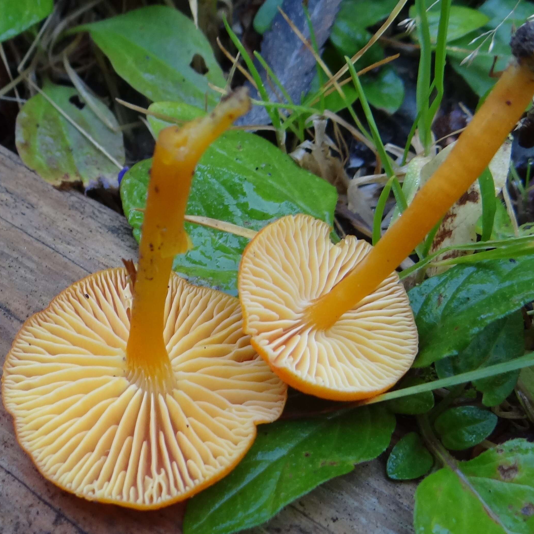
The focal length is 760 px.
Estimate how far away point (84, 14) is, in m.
0.162
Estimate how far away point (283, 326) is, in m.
0.101
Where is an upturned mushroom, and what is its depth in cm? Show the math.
Position in the image: (141, 363)
Endpoints: (107, 500), (233, 95)
Span in pixels = √((233 - 107)² + (500 - 95)²) = 424 px
True span ≈ 5.3 cm
Depth = focal length × true span / span in pixels = 760 × 5.3 / 424 = 9.5 cm
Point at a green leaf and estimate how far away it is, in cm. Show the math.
Position in the image: (230, 196)
Endpoints: (124, 209), (331, 186)
Span in pixels = √((331 - 124)² + (209 - 186)²) = 208 px
True span ≈ 3.4 cm
Depth = focal length × true span / span in pixels = 760 × 3.4 / 208 = 12.4 cm
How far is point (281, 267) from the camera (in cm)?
10.4
